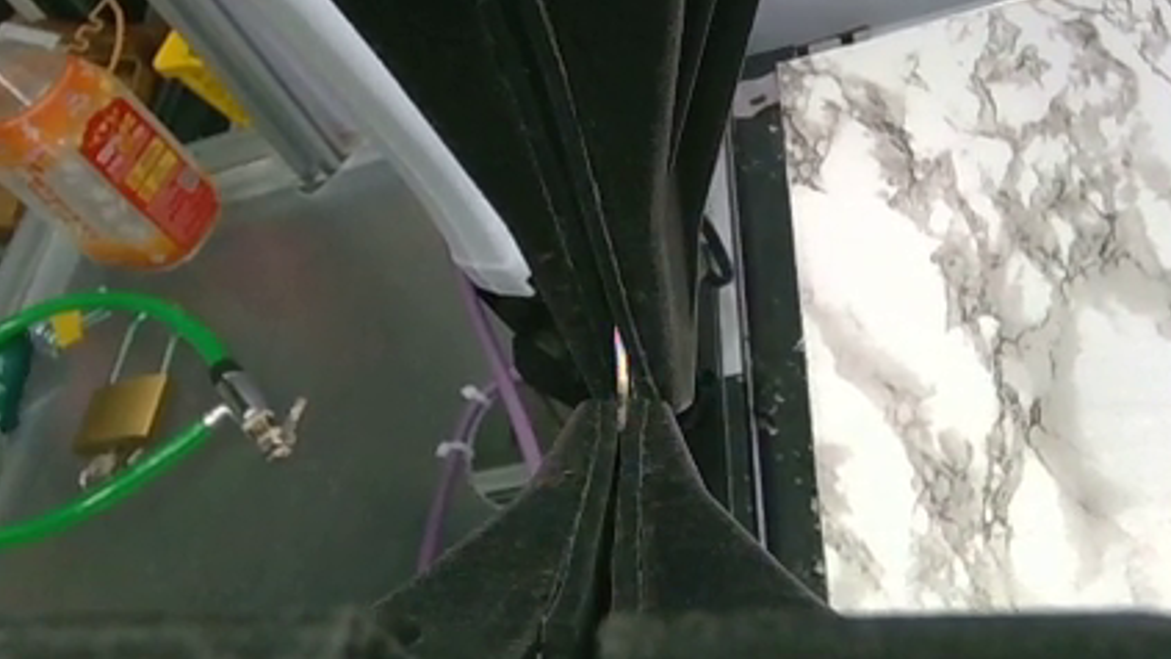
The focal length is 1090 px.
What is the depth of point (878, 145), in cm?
61.5
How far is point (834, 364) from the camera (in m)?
0.536
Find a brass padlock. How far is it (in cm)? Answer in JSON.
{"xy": [125, 408], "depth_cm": 66.7}
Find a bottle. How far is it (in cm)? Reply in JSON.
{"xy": [51, 123], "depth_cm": 65.9}
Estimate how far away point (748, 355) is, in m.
0.562
